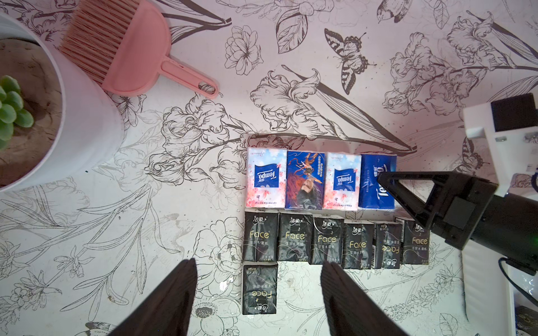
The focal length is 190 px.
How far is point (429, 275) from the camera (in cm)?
30.9
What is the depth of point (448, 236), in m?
0.189
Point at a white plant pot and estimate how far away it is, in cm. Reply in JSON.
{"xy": [87, 142], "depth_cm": 17.1}
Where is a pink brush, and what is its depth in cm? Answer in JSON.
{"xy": [116, 42], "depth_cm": 24.6}
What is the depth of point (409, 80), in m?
0.302
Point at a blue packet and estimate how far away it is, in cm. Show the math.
Location: (374, 197)
Edges: (376, 208), (378, 154)
Span in pixels = √((378 - 376)² + (208 - 154)²) = 54 px
Actual span ≈ 7.0 cm
Distance = focal length × actual span / span in pixels = 190 × 7.0 / 54 = 24.6 cm
